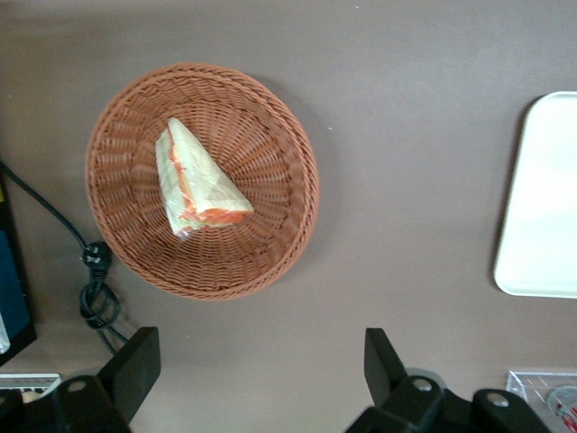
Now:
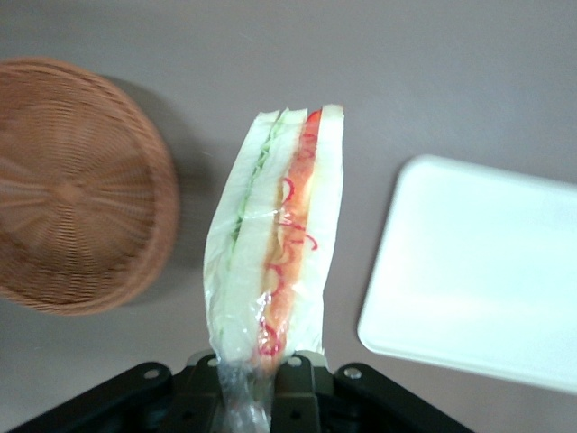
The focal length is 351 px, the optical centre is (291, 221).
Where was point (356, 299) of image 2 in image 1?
[489, 246]
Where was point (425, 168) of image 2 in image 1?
[553, 105]
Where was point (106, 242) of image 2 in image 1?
[247, 228]
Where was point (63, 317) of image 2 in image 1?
[211, 306]
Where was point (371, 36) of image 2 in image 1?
out of view
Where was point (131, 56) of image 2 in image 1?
[251, 49]
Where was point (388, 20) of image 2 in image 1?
out of view
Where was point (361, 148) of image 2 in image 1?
[482, 97]
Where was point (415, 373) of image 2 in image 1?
[556, 311]
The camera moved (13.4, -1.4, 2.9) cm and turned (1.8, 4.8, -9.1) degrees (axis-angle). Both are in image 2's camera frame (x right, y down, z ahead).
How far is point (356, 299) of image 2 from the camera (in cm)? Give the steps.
In image 1: (489, 246)
Lens distortion: small
Corrected for the turn = (489, 246) rotated by (-1.8, -4.8, 9.1) degrees = (446, 283)
Parallax in x = 446 - 356 = 90 px
Pixels from centre = 446 - 291 = 155 px
Depth = (focal length * move right - pixels from centre * move ahead) / parallax = (351 * 13.4 - 155 * 2.9) / 90 = (4703.4 - 449.5) / 90 = 4253.9 / 90 = 47.3 cm
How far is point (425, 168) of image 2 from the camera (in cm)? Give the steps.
In image 1: (553, 105)
Lens distortion: small
Corrected for the turn = (553, 105) rotated by (-1.8, -4.8, 9.1) degrees = (521, 161)
Parallax in x = 521 - 425 = 96 px
Pixels from centre = 521 - 291 = 230 px
Depth = (focal length * move right - pixels from centre * move ahead) / parallax = (351 * 13.4 - 230 * 2.9) / 96 = (4703.4 - 667) / 96 = 4036.4 / 96 = 42.0 cm
